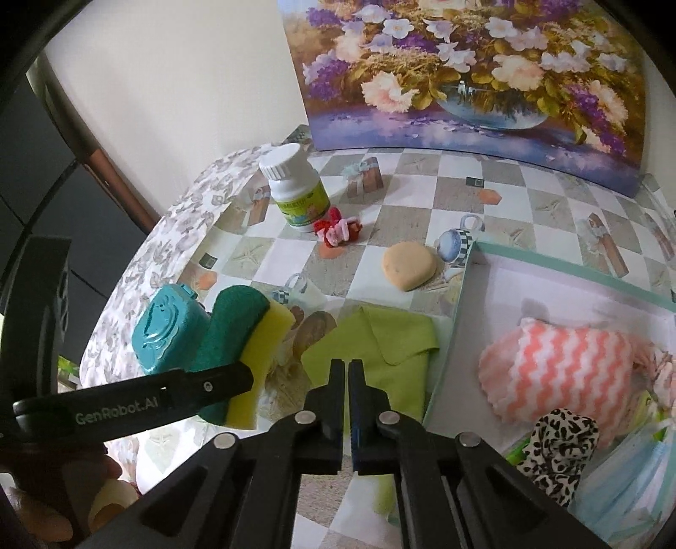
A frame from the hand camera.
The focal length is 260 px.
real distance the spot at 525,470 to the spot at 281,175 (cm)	31.7
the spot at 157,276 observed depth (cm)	37.9
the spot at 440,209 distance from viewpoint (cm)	27.1
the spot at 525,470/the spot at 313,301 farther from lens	spot at 313,301
